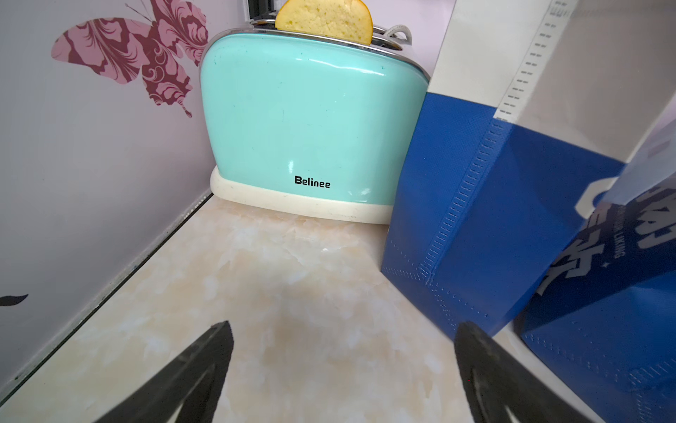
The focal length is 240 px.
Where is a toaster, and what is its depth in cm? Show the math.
Pixel: (313, 103)
Edges: (298, 214), (318, 36)
Span in the image = √((318 − 298)² + (214 − 36)²) = 179 px
Physical span ≈ 17.6 cm
Depth = focal length × physical span / span in the image = 240 × 17.6 / 179 = 23.6 cm
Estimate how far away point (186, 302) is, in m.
0.23
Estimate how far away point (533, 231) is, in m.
0.14
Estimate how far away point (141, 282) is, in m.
0.23
